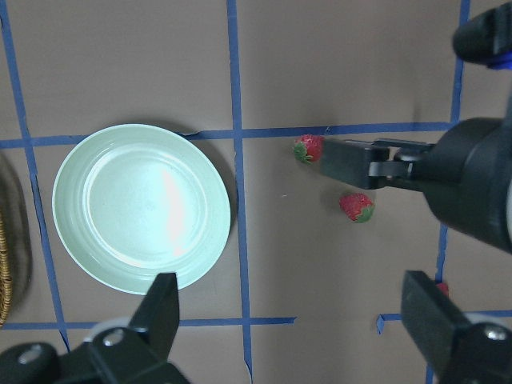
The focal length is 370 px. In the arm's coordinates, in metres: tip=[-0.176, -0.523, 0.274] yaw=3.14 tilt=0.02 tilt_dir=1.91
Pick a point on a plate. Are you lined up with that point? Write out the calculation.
Plate: pixel (141, 203)
Spot straight below the gripper: (276, 171)
Offset right in the image ≈ -0.155 m
Offset up in the image ≈ -0.033 m
Image right, in the arm's axes = (cos(yaw), sin(yaw)) = (cos(3.14), sin(3.14)) = (-1.000, 0.002)
Image up, in the arm's axes = (-sin(yaw), cos(yaw)) = (-0.002, -1.000)
Move = offset right · image right + offset up · image up = -0.155 · (-1.000, 0.002) + (-0.033) · (-0.002, -1.000) = (0.155, 0.033) m
Goal = tip + move = (-0.176, -0.523) + (0.155, 0.033) = (-0.021, -0.490) m
Distance to move = √(0.155² + 0.033²) = 0.158 m
Lined up (within 0.02 m)? 0.158 ≥ 0.02, so no
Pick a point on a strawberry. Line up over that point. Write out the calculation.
Strawberry: pixel (358, 206)
Spot straight below the gripper: (276, 171)
Offset right in the image ≈ 0.088 m
Offset up in the image ≈ -0.035 m
Image right, in the arm's axes = (cos(yaw), sin(yaw)) = (cos(3.14), sin(3.14)) = (-1.000, 0.002)
Image up, in the arm's axes = (-sin(yaw), cos(yaw)) = (-0.002, -1.000)
Move = offset right · image right + offset up · image up = 0.088 · (-1.000, 0.002) + (-0.035) · (-0.002, -1.000) = (-0.088, 0.035) m
Goal = tip + move = (-0.176, -0.523) + (-0.088, 0.035) = (-0.264, -0.488) m
Distance to move = √((-0.088)² + 0.035²) = 0.095 m
Lined up to begin with (within 0.02 m)? 0.095 ≥ 0.02, so no
